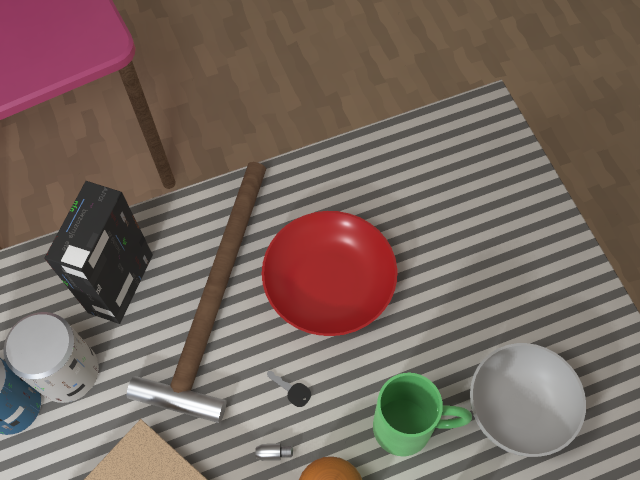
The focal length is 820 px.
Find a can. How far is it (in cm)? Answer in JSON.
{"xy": [51, 357], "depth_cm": 85.2}
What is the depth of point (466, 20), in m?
1.951
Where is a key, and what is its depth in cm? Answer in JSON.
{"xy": [293, 390], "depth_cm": 94.2}
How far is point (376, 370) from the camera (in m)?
0.954
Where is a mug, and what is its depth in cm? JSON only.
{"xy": [412, 414], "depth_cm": 92.8}
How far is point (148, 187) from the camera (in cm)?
177.1
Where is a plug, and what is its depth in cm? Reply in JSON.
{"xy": [273, 452], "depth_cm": 89.8}
